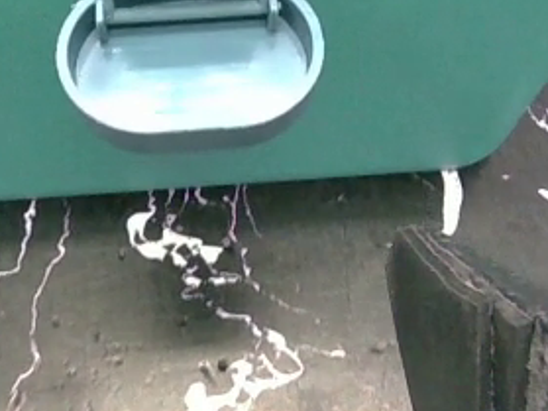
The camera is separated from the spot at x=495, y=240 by 10 in.
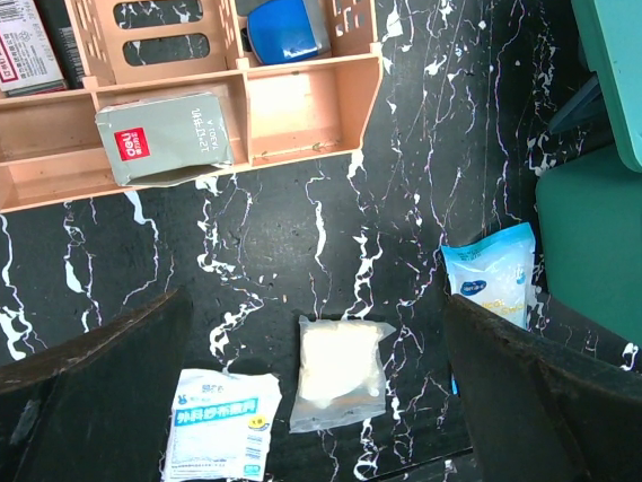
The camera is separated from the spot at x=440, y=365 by 18 in.
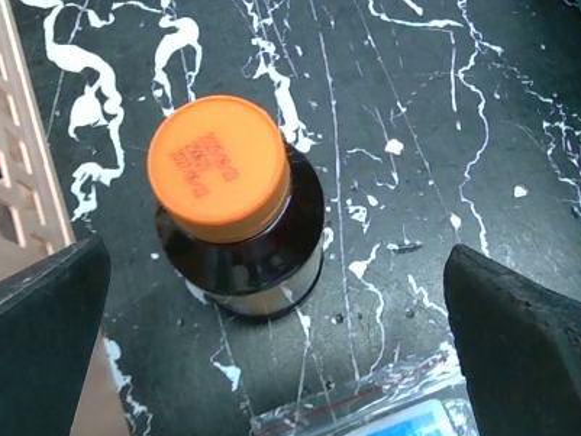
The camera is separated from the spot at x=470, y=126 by 9 in.
